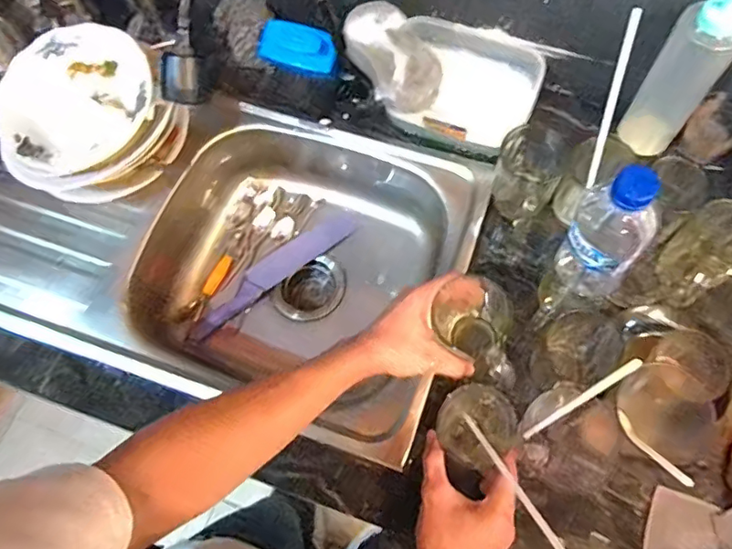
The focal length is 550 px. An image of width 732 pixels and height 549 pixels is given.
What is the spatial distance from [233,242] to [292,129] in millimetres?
193

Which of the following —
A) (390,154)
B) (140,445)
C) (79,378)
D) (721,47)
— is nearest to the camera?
(140,445)

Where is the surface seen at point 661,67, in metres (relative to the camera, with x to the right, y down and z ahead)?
(0.351, -0.246, 0.613)

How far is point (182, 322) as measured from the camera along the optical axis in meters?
0.78

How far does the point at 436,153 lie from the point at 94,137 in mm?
421

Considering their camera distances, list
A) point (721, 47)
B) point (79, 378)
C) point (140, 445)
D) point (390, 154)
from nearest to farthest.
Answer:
point (140, 445), point (721, 47), point (79, 378), point (390, 154)

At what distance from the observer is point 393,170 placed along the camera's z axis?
2.762 ft

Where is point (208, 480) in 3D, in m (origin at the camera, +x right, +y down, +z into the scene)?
(-0.118, 0.157, 0.435)

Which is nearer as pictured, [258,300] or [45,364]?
[45,364]

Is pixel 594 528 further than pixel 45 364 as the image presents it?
No

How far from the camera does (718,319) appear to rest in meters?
0.65

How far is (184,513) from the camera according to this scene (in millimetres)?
421

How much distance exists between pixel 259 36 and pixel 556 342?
1.916 feet

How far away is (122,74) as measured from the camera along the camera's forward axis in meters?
0.68

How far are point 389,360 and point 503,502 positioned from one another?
0.541 feet

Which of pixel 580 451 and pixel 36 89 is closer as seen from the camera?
pixel 580 451

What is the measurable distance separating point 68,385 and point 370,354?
385 millimetres

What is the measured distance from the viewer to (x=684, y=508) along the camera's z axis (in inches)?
22.05

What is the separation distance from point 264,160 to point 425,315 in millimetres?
491

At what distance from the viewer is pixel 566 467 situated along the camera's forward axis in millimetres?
568

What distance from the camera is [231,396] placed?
471mm

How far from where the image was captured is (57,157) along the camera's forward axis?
65.3cm

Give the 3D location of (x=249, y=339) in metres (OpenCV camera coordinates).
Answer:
(-0.163, 0.092, 0.803)
